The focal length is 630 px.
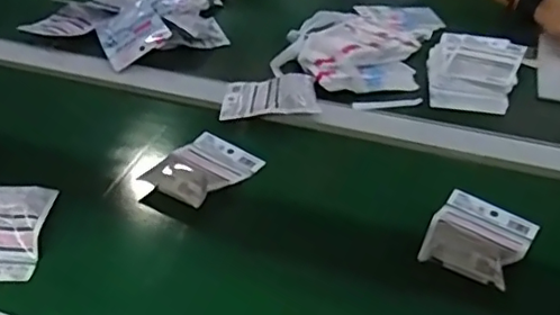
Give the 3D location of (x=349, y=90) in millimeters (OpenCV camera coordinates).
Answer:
(96, -93, 882)

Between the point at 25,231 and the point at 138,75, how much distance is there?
34.7 centimetres

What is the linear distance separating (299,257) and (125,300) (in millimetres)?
239

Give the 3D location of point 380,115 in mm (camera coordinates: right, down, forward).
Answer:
(138, -58, 870)

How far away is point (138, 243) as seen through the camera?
770 millimetres

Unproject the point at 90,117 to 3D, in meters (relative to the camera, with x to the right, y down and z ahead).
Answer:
(-0.333, -0.070, 1.112)

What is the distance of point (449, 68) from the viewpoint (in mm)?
934

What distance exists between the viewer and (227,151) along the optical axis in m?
0.800

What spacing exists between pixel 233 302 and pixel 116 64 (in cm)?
39.0

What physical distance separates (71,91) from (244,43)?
50.9cm

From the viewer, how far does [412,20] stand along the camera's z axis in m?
1.092

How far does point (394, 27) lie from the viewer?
3.261ft

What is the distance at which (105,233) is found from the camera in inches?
29.62

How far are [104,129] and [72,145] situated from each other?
61mm

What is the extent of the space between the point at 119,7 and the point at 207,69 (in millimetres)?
429

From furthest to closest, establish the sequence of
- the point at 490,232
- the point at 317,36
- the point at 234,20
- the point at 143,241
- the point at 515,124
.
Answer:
the point at 234,20, the point at 317,36, the point at 515,124, the point at 143,241, the point at 490,232

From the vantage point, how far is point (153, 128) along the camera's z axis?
1.173 metres

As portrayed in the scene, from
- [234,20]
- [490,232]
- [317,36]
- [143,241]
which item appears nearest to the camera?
[490,232]

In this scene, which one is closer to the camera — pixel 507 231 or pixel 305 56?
pixel 507 231

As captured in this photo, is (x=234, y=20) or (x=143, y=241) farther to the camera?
(x=234, y=20)

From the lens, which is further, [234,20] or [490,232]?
[234,20]

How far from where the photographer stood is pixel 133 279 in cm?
77.3

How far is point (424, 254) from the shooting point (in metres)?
0.642
